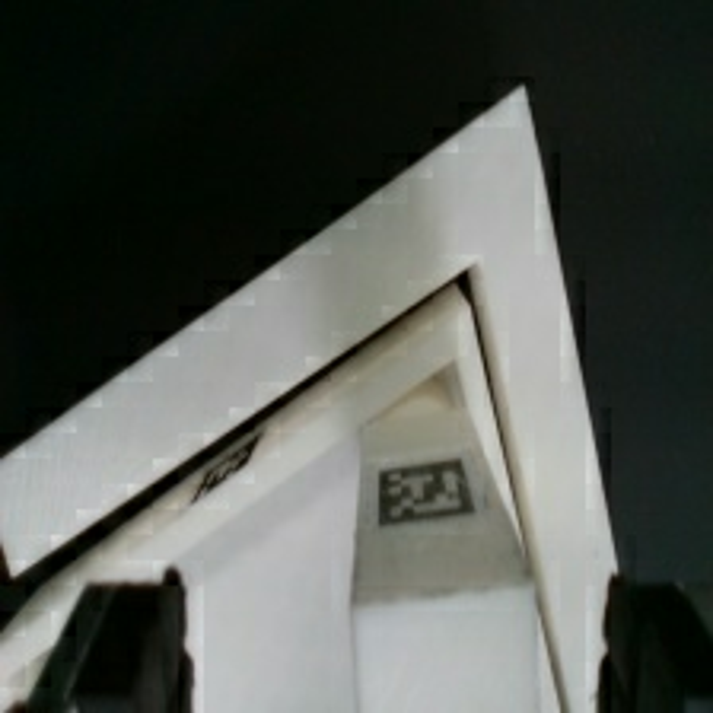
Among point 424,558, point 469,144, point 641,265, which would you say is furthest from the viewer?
point 641,265

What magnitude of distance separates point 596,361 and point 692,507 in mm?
44

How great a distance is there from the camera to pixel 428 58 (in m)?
0.16

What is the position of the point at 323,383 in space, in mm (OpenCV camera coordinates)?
(-11, 5, 149)

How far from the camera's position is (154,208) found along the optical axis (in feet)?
0.55

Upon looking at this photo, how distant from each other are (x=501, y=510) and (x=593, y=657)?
7.1 cm

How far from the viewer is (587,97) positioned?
0.16 meters

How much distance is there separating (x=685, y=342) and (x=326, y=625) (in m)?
0.13

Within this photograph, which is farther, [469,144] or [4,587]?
[4,587]

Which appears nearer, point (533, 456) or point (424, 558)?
point (424, 558)

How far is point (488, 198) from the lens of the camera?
137mm

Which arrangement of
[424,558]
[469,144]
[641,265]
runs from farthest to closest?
[641,265] → [469,144] → [424,558]

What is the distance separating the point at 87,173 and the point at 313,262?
8.3 cm

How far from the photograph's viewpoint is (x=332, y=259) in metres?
0.14

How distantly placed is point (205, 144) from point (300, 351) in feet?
0.18

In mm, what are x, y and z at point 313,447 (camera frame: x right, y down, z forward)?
(-14, 16, 146)

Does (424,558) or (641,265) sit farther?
(641,265)

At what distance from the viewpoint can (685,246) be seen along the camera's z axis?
0.16 meters

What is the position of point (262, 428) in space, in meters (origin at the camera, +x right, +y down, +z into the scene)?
(-0.030, 0.013, 0.153)

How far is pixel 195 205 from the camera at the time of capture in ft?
0.55

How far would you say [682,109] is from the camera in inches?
6.20

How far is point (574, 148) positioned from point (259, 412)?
0.11m

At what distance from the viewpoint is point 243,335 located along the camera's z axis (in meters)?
0.14
